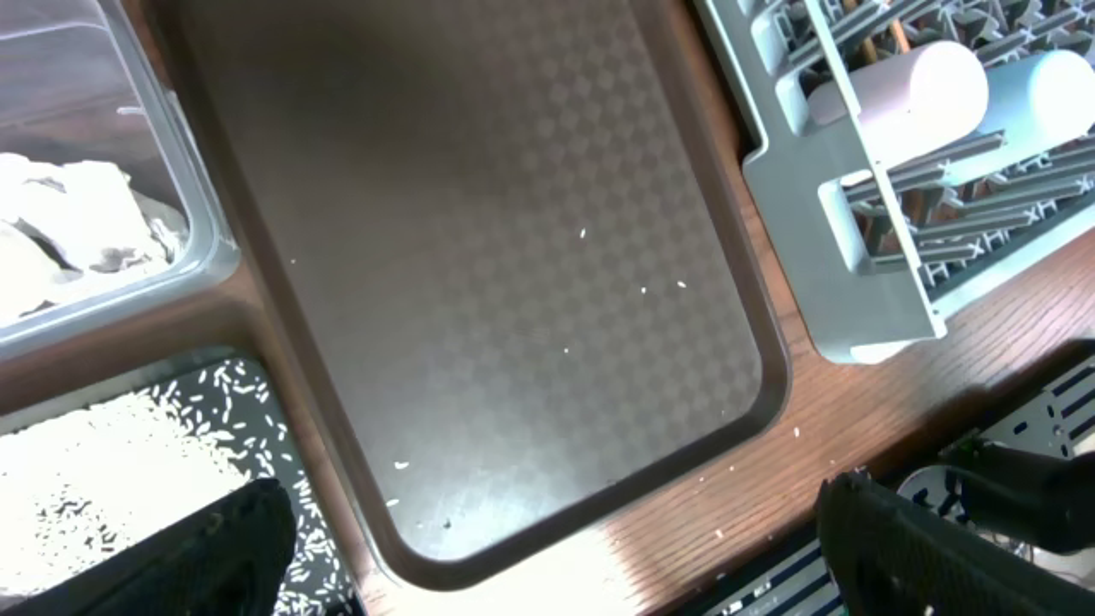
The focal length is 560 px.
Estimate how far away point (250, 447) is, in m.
0.31
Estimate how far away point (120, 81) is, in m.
0.29
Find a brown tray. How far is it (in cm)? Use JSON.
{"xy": [457, 151], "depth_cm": 34.7}
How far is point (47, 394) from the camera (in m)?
0.29
